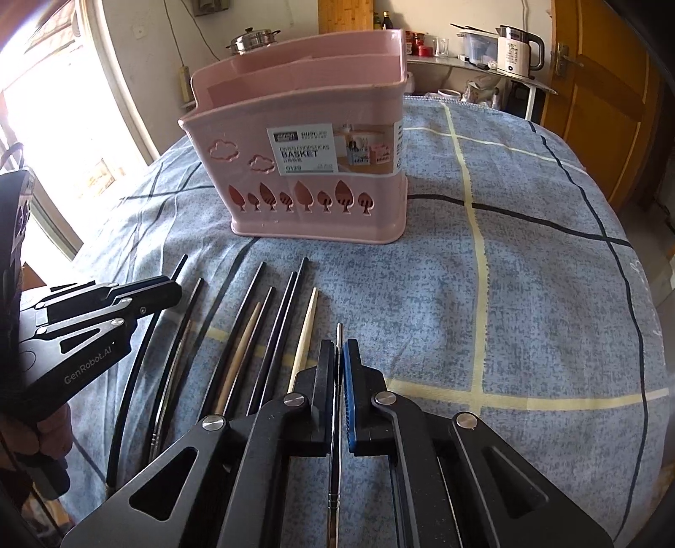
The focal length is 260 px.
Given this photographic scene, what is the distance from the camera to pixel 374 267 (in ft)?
0.547

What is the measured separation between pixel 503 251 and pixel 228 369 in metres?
0.198

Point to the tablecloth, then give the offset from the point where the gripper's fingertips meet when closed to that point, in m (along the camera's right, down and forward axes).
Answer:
[527, 295], offset (0.122, -0.028, 0.004)

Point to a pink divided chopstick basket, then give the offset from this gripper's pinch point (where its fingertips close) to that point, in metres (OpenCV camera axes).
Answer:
[317, 211], offset (-0.014, -0.086, 0.047)

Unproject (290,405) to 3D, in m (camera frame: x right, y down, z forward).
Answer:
(-0.014, 0.039, 0.075)

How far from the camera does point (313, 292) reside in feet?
0.527

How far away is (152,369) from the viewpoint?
0.144 meters

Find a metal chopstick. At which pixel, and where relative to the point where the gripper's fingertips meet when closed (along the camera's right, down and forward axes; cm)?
(340, 331), offset (0.1, -1.0, 1.1)

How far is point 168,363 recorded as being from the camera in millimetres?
145

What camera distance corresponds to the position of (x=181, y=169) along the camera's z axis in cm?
32.1

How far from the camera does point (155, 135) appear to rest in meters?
0.962

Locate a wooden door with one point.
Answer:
(603, 106)

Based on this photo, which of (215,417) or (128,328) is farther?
(128,328)

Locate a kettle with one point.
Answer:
(515,51)

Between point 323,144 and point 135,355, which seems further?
point 135,355

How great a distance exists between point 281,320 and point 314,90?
13.0cm

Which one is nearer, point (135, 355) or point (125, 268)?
point (135, 355)

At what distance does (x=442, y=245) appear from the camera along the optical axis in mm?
167

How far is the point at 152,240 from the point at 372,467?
28.3 cm

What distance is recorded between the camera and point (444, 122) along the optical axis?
0.964ft

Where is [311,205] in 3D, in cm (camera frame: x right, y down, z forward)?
(-1.7, -5.3, 17.3)

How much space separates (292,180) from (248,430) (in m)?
0.143
